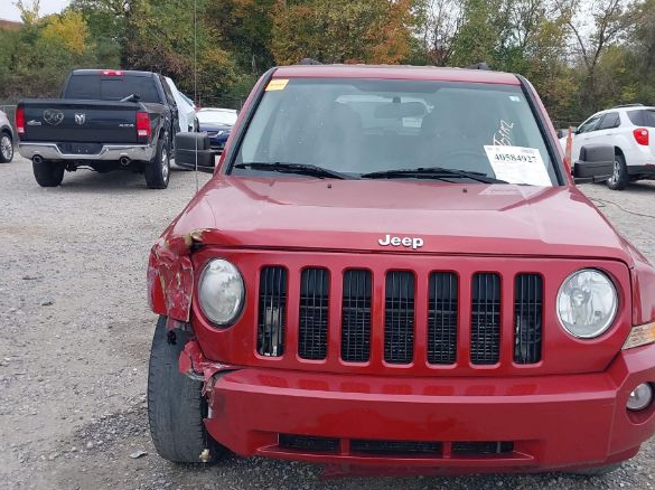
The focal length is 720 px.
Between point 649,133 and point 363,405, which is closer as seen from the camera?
point 363,405

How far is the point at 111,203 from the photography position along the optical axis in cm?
1119

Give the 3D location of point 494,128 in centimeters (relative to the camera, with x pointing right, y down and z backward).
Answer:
(88, -61, -376)

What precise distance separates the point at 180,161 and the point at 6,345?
175 cm

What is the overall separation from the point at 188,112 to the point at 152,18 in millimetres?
25156

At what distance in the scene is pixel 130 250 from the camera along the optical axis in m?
7.86

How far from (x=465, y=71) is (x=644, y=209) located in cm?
876

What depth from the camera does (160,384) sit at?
2.86m

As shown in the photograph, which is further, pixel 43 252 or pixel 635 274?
pixel 43 252

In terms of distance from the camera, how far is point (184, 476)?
3190mm

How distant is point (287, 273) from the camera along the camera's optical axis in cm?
245

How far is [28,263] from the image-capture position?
7170 mm

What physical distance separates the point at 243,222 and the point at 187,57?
1255 inches

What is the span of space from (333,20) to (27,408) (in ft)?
109

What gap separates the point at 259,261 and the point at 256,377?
0.39 m

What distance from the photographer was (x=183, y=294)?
2.60 m

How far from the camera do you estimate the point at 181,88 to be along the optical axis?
35.5 meters

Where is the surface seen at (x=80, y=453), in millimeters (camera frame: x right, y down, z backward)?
(-1151, 977, -3449)

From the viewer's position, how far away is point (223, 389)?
2438 millimetres

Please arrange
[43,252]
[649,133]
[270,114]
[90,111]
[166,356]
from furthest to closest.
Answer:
[649,133] → [90,111] → [43,252] → [270,114] → [166,356]

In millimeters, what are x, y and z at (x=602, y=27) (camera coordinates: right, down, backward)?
(13799, -10922, -35567)

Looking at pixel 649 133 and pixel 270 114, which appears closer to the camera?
pixel 270 114

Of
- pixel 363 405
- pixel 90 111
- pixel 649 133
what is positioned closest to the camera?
pixel 363 405
